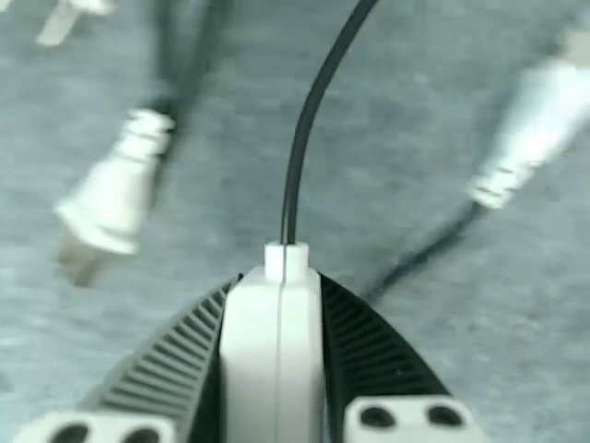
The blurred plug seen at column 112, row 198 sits 0.108 m from the camera.
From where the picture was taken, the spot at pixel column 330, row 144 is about 0.115 m away.
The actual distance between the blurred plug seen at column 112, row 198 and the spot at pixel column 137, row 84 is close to 0.030 m.
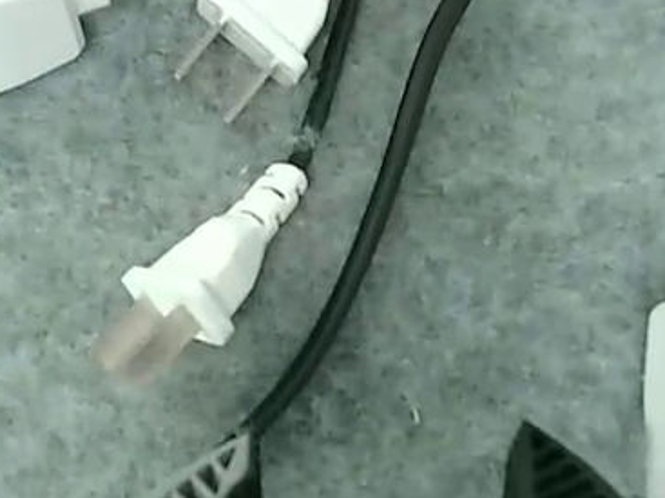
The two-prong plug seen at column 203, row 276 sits 0.132 m from the camera.
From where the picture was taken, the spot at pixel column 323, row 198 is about 0.150 m away.
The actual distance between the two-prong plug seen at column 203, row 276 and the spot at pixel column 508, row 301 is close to 0.056 m.
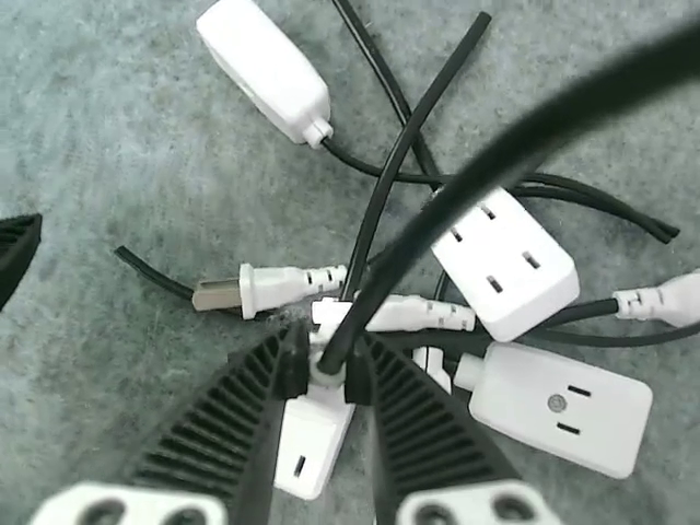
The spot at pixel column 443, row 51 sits 0.184 m from the camera.
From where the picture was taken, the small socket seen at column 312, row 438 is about 0.156 m away.
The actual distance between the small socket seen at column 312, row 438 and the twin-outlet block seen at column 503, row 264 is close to 0.079 m.
